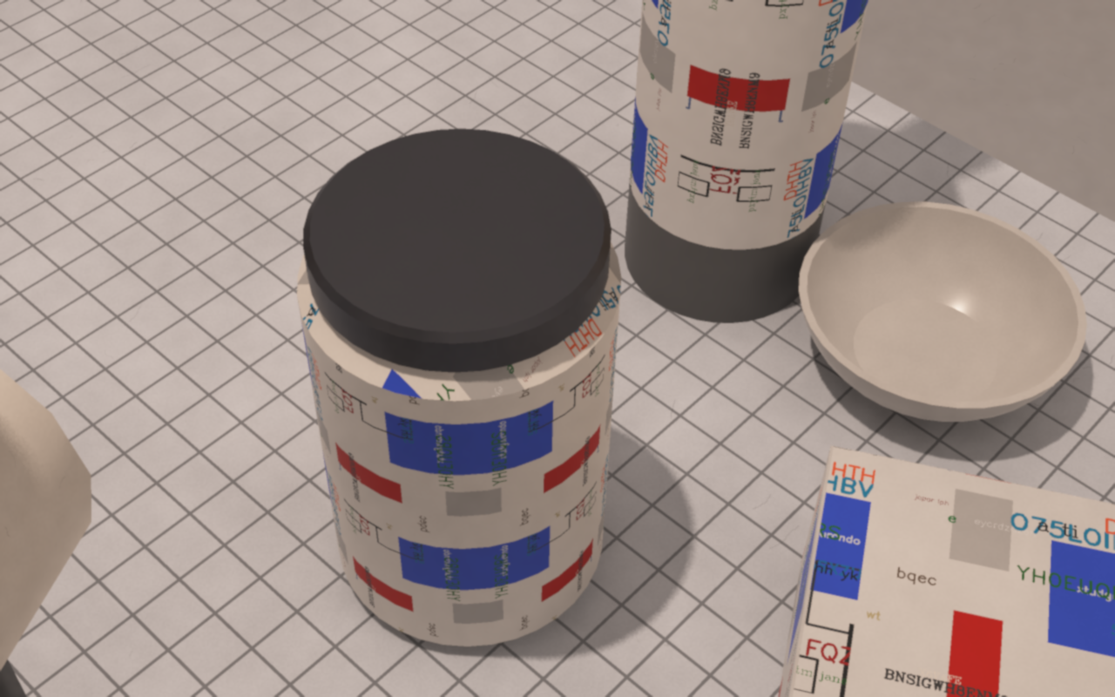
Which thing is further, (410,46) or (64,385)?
(410,46)

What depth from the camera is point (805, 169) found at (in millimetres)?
522

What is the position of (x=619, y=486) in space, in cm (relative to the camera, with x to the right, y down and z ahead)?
(2.2, 4.9, 51.9)

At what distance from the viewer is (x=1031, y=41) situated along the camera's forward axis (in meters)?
2.141

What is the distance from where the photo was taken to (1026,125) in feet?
6.609

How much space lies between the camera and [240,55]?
0.678m

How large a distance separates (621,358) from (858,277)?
0.099 metres

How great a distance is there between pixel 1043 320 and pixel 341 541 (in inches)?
10.77

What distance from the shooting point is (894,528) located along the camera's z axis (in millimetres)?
429

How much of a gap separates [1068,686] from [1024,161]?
167.6 centimetres

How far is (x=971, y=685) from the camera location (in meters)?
0.396

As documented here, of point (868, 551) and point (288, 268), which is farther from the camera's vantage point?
point (288, 268)

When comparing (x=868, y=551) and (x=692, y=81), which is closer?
(x=868, y=551)

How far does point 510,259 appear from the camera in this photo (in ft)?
1.259

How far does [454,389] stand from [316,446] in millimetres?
164

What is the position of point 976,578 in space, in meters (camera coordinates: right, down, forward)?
(0.119, 0.065, 0.419)

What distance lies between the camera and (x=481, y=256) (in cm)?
38.4

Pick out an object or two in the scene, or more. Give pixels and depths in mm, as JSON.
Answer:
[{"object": "jar", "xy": [462, 379], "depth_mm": 377}]
